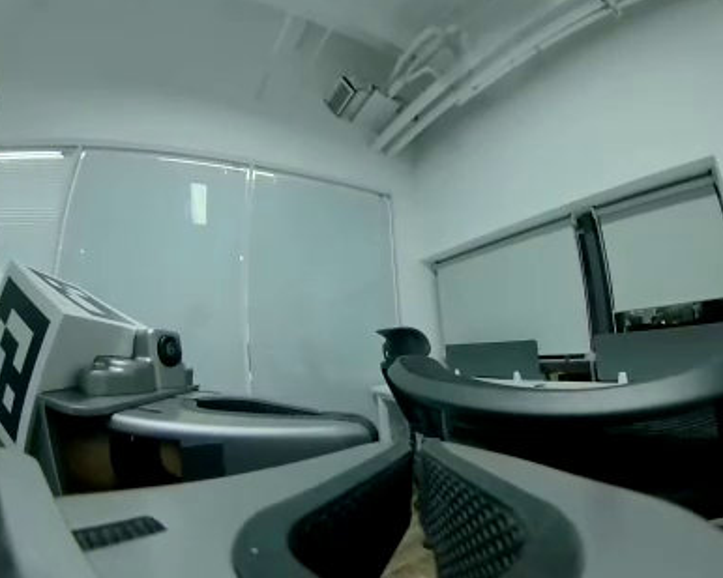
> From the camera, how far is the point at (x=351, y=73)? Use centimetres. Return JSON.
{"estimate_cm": 239.5}
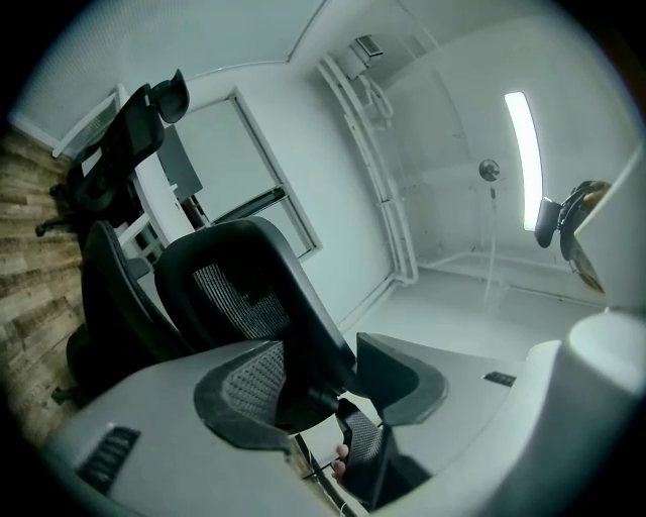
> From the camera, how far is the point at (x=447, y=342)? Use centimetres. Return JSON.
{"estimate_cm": 137.3}
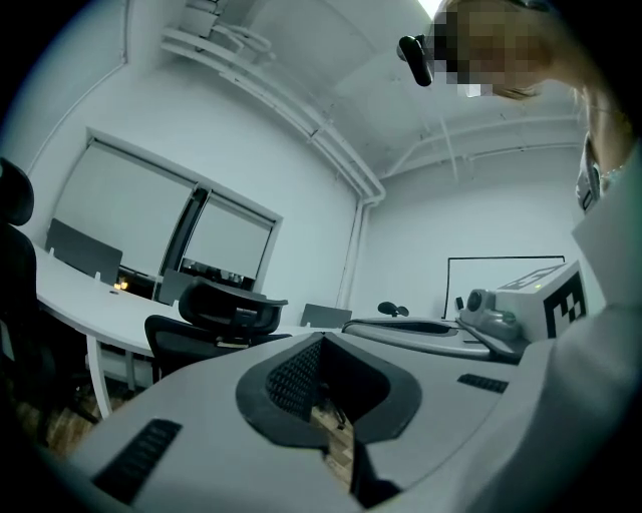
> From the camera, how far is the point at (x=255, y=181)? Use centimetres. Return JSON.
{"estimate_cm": 123.2}
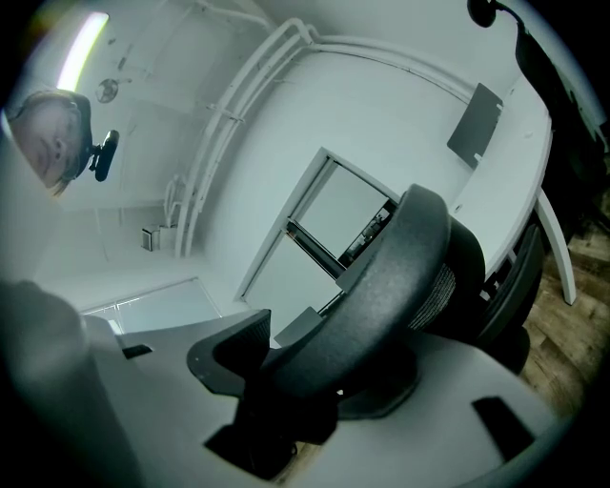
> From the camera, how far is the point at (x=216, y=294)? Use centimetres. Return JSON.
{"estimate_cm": 174.4}
